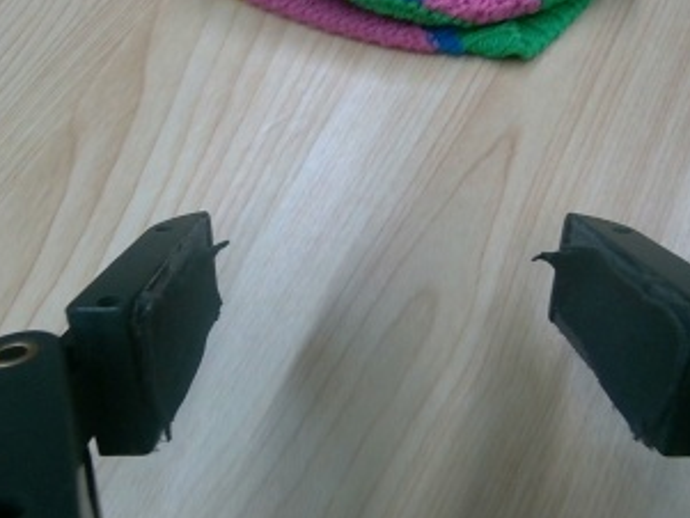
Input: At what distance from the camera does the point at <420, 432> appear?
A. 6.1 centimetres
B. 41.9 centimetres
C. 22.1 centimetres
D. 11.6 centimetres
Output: D.
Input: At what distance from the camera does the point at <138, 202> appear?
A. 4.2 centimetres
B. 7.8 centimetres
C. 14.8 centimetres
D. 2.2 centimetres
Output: C.
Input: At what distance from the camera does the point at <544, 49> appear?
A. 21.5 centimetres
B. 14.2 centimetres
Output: B.
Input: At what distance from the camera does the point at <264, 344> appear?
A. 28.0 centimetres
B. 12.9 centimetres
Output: B.
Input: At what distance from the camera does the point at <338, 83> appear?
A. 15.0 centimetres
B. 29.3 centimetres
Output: A.
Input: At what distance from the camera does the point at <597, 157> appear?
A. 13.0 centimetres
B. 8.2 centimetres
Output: A.
